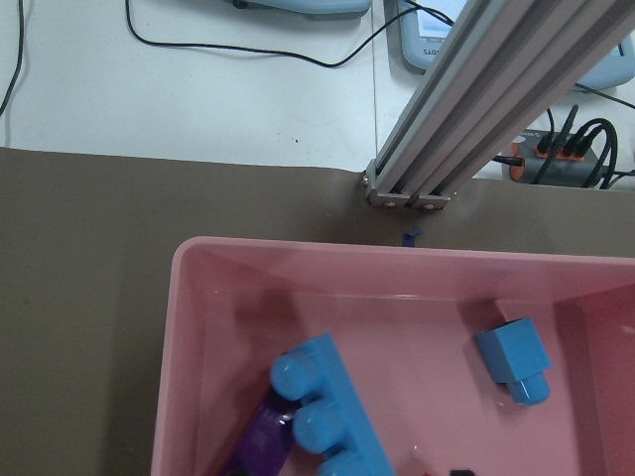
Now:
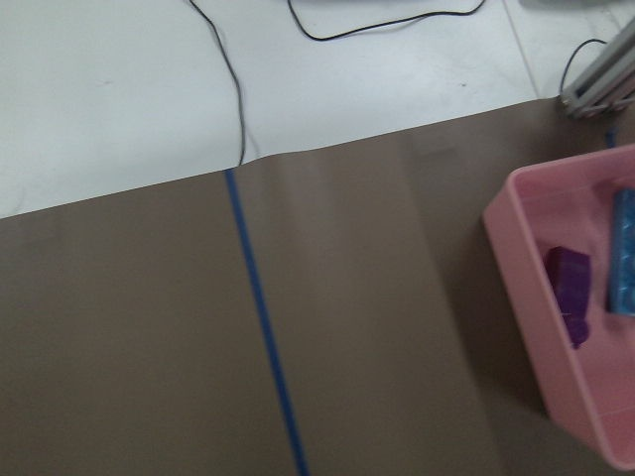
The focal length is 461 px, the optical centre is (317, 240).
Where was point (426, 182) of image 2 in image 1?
[151, 231]
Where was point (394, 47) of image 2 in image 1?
[230, 75]
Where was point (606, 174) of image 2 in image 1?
[378, 283]
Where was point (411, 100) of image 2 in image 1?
[227, 139]
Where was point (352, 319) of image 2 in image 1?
out of view
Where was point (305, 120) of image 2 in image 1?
[88, 125]
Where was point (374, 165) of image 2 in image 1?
[92, 189]
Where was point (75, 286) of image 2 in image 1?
out of view
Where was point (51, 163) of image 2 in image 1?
out of view
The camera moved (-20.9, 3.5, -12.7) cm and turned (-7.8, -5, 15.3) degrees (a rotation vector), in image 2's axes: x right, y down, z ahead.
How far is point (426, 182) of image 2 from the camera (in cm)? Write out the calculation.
Match in image 1: (151, 231)
Lens distortion: small
With the camera's turn undone = (151, 231) rotated by (7.8, 5, -15.3) degrees = (189, 208)
Parallax in x = 189 - 426 = -237 px
Pixels from centre = 189 - 317 = -128 px
Depth = (focal length × move right - pixels from centre × move ahead) / parallax = (461 × (-20.9) - (-128) × (-12.7)) / (-237) = (-9634.9 - 1625.6) / (-237) = -11260.5 / (-237) = 47.5 cm
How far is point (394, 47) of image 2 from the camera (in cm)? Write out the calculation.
Match in image 1: (230, 75)
Lens distortion: small
With the camera's turn undone = (230, 75) rotated by (7.8, 5, -15.3) degrees = (217, 30)
Parallax in x = 217 - 394 = -177 px
Pixels from centre = 217 - 317 = -100 px
Depth = (focal length × move right - pixels from centre × move ahead) / parallax = (461 × (-20.9) - (-100) × (-12.7)) / (-177) = (-9634.9 - 1270) / (-177) = -10904.9 / (-177) = 61.6 cm
